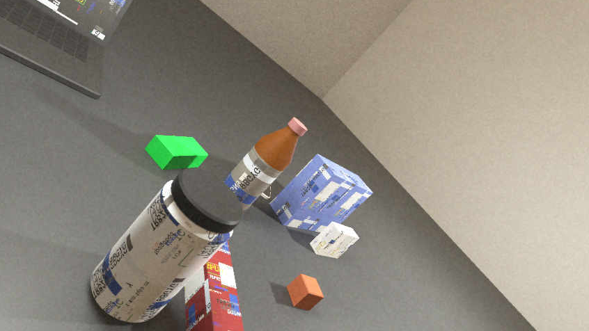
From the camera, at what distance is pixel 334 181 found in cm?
67.9

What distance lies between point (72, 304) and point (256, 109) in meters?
1.058

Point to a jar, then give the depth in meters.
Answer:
(166,245), 0.277 meters

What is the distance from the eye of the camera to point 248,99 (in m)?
1.328

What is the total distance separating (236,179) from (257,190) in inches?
1.55

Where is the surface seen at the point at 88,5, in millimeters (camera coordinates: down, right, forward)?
(-302, -391, 666)

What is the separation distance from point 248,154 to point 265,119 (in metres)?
0.731

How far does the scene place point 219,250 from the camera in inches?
16.27

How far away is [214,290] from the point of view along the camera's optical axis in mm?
356

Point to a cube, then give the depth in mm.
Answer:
(305, 292), 506 mm

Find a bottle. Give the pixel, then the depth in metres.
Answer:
(264, 163), 0.543 metres

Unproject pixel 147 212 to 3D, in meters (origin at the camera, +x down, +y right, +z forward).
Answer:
(0.039, -0.121, 0.289)

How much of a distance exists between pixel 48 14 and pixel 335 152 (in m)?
1.390

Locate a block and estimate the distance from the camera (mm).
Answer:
(175,151), 541 mm

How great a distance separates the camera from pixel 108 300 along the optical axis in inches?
11.67

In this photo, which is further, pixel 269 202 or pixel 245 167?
pixel 269 202

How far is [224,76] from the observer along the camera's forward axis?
133.6 cm

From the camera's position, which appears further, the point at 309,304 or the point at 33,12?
the point at 33,12

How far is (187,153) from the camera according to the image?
56.5 centimetres

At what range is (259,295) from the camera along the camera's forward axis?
18.71 inches

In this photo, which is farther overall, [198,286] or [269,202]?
[269,202]
